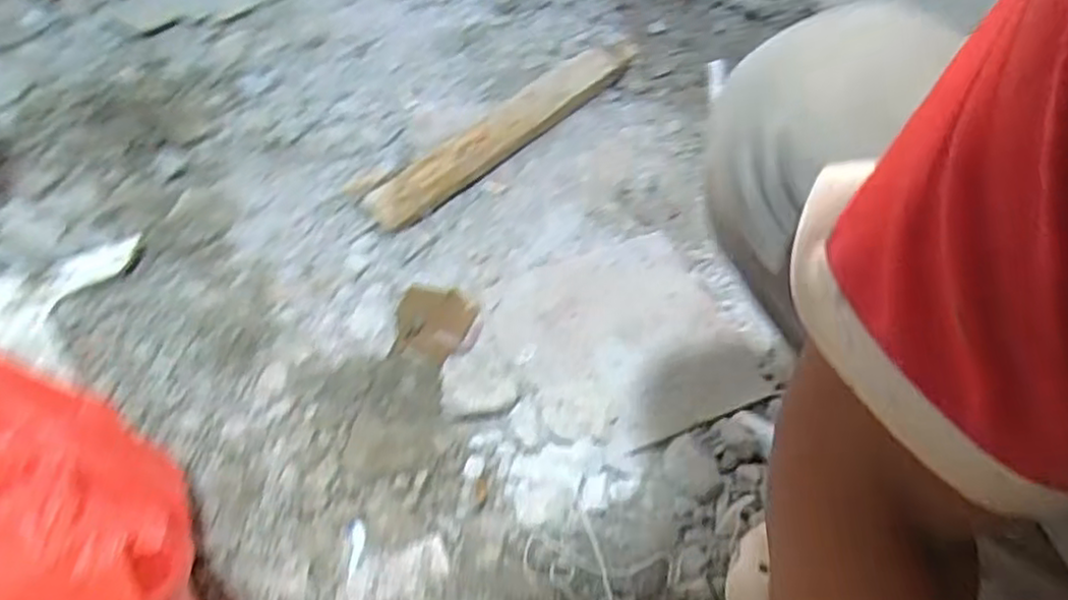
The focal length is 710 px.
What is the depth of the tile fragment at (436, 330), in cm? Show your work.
Edges: (396, 307), (471, 331)
Real span ≈ 8.6 cm
Apparent span = √((471 - 396)² + (331 - 307)²) = 79 px
Depth = focal length · real span / apparent span = 710 · 8.6 / 79 = 77.3 cm
